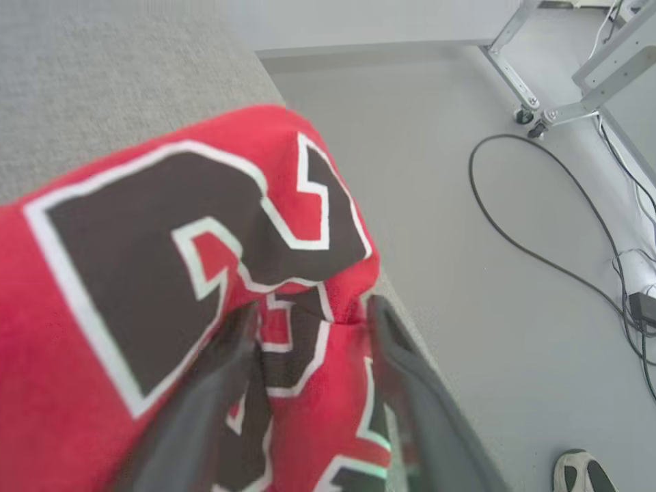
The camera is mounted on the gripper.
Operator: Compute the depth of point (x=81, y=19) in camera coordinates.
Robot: ~20.7 centimetres
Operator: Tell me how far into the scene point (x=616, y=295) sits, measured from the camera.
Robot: ~73.4 centimetres
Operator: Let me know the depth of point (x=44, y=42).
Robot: ~18.3 centimetres
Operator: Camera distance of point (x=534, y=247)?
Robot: ~73.1 centimetres
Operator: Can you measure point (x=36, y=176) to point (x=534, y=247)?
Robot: ~81.4 centimetres
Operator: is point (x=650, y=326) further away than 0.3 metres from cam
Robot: Yes
